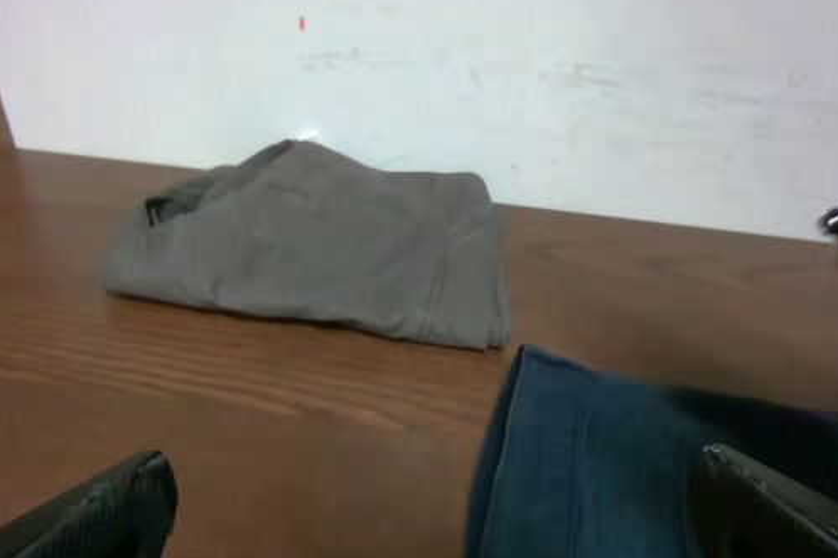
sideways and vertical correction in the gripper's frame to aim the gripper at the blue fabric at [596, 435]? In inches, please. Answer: right 3.8 inches / down 5.9 inches
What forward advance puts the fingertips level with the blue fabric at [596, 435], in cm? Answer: 18.0 centimeters
